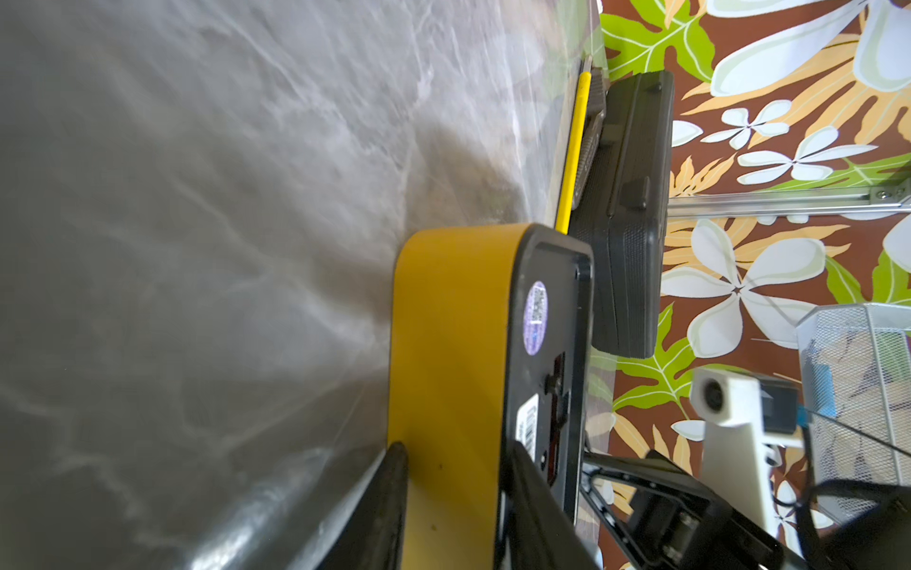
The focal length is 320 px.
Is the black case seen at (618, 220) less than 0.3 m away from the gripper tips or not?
Yes
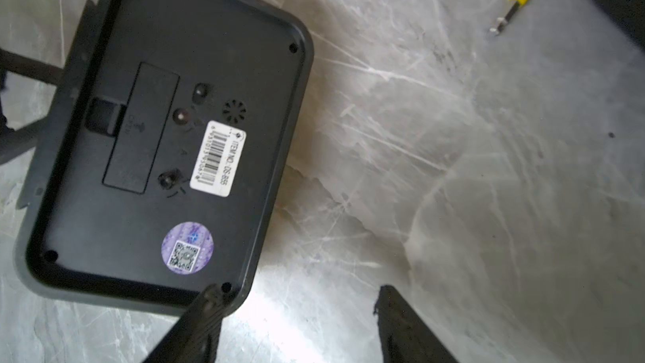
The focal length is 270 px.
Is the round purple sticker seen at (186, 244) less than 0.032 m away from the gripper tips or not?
No
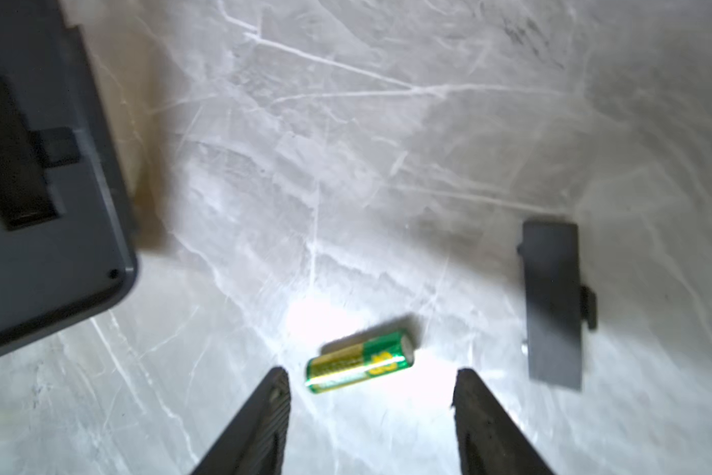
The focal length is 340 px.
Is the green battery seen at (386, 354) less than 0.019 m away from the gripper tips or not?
No
